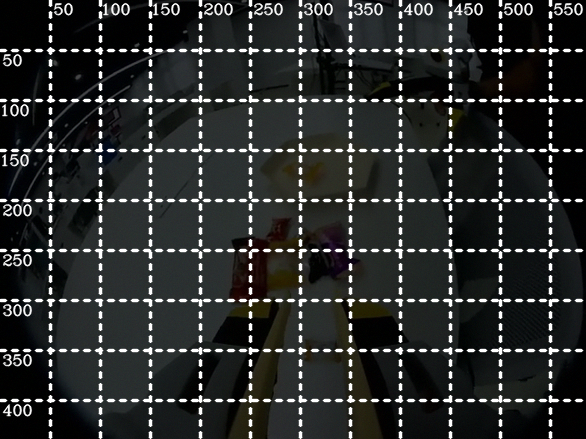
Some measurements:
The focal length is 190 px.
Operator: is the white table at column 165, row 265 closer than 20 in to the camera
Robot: yep
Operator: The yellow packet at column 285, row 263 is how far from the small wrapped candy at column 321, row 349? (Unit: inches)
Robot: 4.3 in
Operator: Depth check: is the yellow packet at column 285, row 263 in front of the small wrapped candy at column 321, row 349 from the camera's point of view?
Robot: nope
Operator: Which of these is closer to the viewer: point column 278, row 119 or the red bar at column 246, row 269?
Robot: the red bar at column 246, row 269
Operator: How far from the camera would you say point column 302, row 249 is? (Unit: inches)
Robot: 10.2 in
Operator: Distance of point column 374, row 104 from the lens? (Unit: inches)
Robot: 23.7 in
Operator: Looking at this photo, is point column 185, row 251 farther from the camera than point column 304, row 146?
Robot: nope
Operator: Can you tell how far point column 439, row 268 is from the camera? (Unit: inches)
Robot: 8.3 in
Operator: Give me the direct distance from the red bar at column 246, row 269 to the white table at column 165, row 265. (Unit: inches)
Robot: 7.4 in
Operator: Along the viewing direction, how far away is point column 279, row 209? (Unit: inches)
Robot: 12.5 in
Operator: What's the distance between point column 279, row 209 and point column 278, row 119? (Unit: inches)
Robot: 16.7 in
